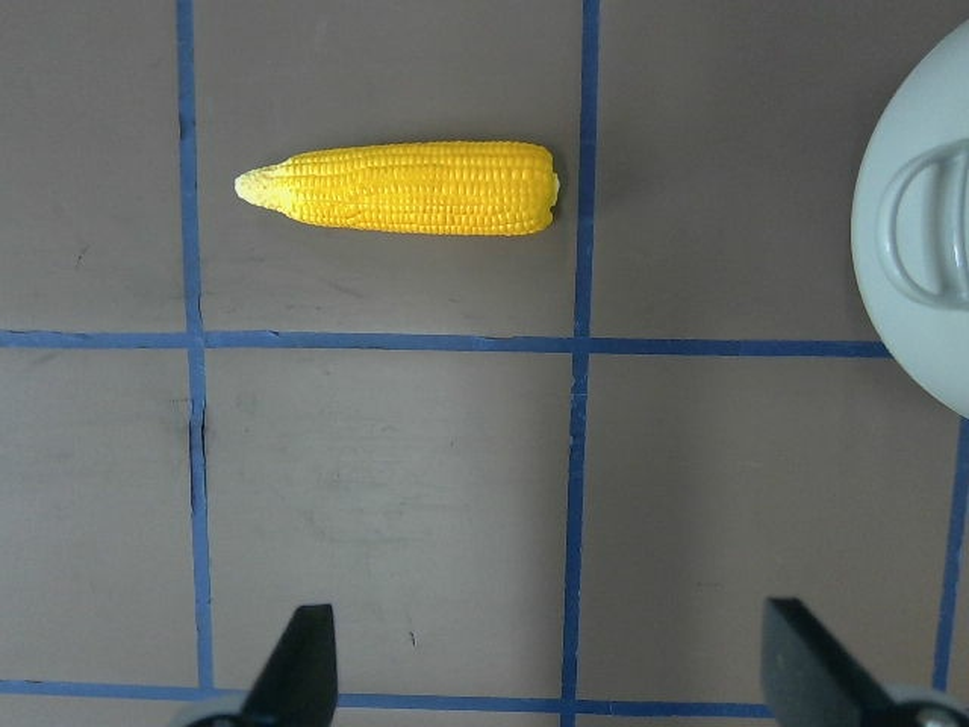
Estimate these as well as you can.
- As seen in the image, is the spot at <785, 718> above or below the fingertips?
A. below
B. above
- A
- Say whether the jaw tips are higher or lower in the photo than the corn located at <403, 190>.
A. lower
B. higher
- A
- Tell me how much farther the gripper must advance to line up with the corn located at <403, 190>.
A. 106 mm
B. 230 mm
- B
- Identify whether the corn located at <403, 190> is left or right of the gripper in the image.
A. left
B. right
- A
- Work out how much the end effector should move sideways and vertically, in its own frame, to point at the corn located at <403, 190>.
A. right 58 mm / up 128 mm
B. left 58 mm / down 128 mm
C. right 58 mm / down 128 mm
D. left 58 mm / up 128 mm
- D
